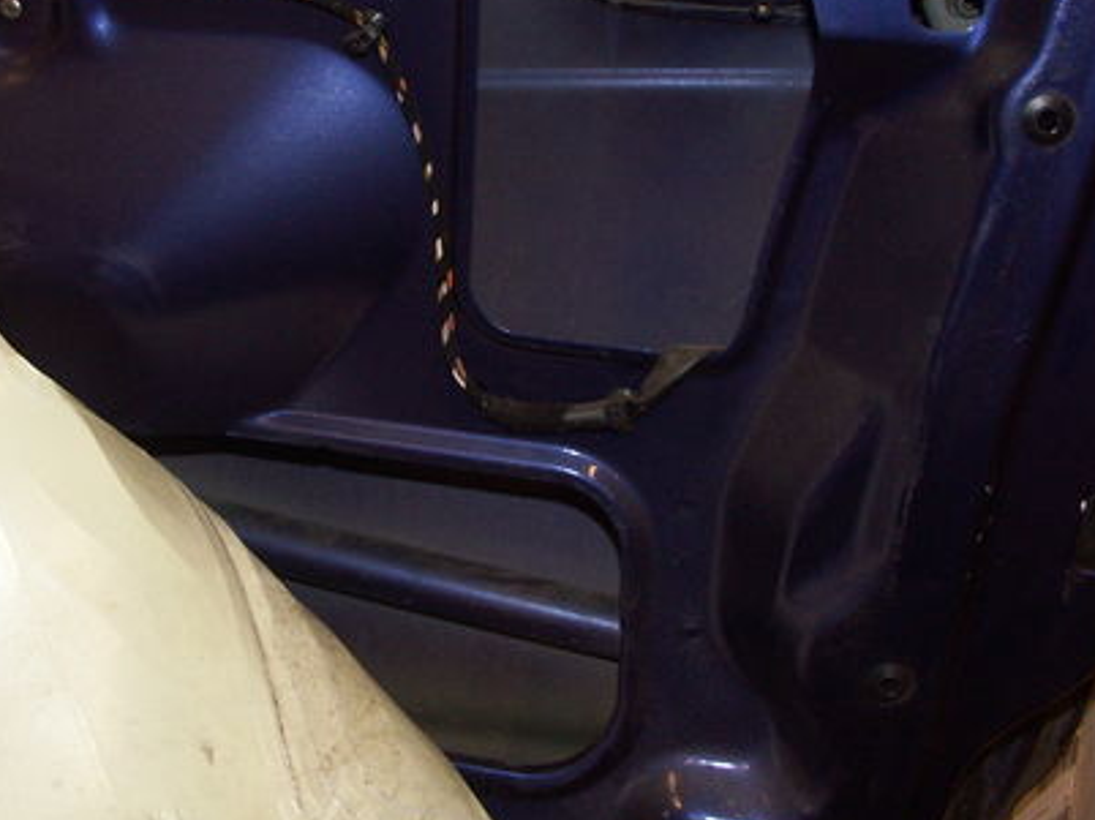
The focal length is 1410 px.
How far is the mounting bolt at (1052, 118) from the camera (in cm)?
66.0
